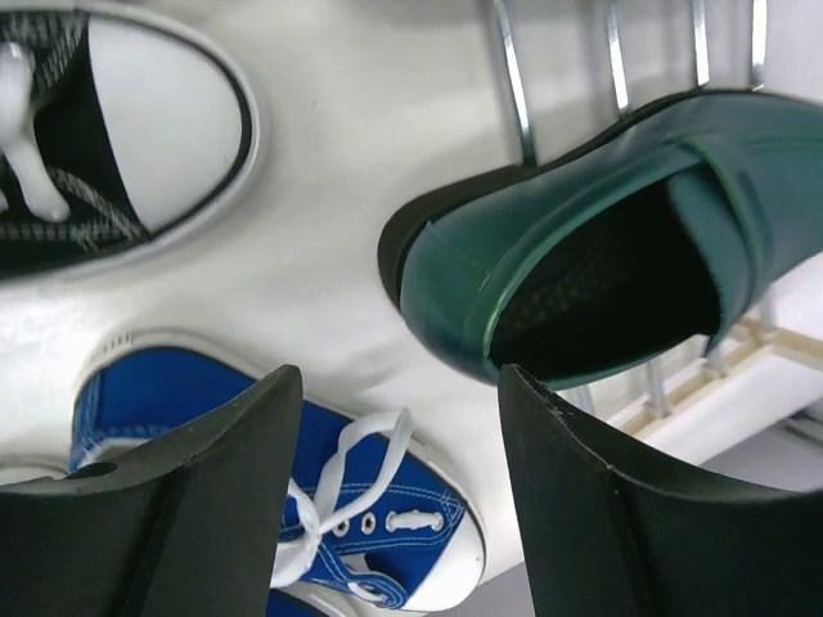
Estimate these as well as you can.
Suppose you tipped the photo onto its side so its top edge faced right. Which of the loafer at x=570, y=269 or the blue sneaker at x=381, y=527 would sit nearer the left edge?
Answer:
the blue sneaker
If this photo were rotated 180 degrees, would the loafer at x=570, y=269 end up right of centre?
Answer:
no
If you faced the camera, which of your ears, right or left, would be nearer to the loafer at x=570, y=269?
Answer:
left
